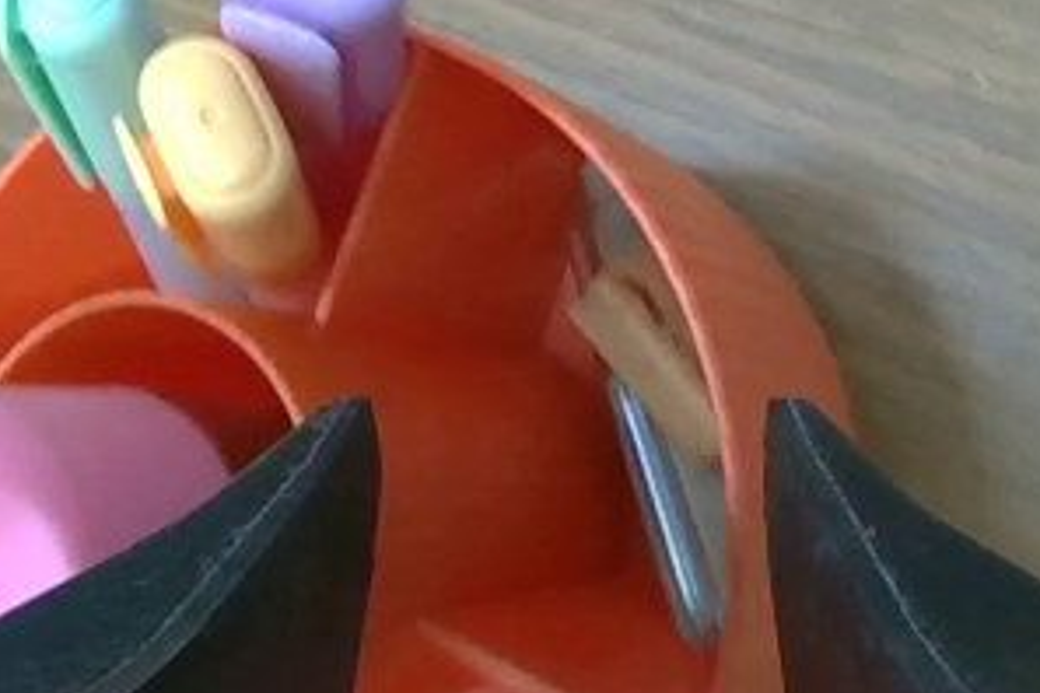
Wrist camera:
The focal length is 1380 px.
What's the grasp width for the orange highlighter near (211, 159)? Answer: 1.8 centimeters.
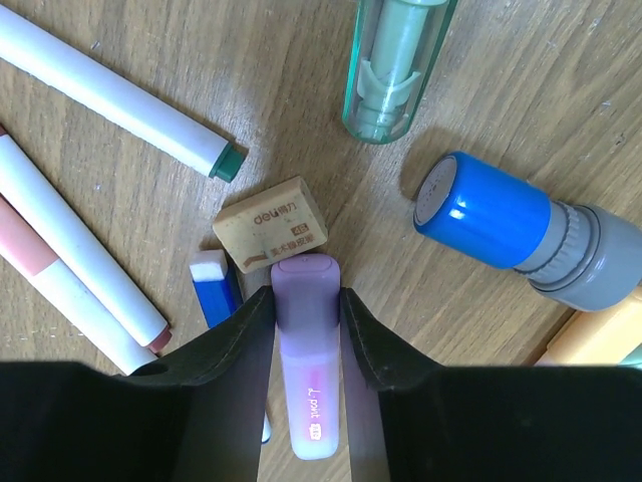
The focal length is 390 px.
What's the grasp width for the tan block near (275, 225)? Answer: 2.3 centimeters.
